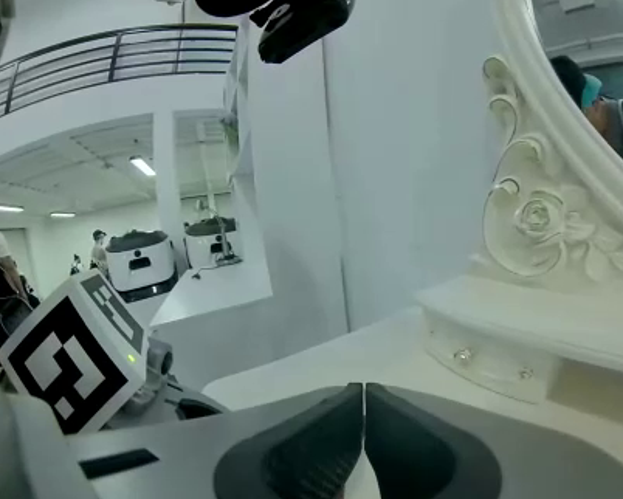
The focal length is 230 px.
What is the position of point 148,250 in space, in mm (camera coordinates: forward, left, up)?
(1841, 1368, 14)

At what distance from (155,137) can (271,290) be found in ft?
9.252

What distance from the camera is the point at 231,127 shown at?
122.2 cm

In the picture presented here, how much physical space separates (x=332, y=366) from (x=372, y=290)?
38.0cm

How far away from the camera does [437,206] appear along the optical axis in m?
0.403

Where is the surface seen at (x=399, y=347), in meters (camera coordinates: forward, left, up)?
(0.312, -0.127, -0.147)

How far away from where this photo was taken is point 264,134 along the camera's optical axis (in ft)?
2.249

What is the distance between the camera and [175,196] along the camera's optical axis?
2.598 metres

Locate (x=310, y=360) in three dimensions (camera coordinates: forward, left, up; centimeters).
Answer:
(33.0, 0.5, -16.4)

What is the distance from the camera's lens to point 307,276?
0.764 meters

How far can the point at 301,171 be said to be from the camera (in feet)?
2.405

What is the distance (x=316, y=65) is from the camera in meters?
0.719

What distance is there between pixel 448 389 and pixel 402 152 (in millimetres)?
459

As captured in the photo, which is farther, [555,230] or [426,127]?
[426,127]

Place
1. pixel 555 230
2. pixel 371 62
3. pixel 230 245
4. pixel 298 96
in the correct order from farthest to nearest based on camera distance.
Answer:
pixel 230 245 → pixel 298 96 → pixel 371 62 → pixel 555 230

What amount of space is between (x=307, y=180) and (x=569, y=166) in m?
0.664

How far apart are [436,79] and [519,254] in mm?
353

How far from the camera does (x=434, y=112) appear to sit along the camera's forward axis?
0.373m

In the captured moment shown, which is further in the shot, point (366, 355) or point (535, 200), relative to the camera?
point (366, 355)

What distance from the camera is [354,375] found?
274 millimetres

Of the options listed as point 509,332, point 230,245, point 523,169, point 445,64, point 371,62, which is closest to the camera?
point 509,332

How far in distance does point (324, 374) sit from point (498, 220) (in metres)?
0.322

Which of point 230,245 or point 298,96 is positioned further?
point 230,245
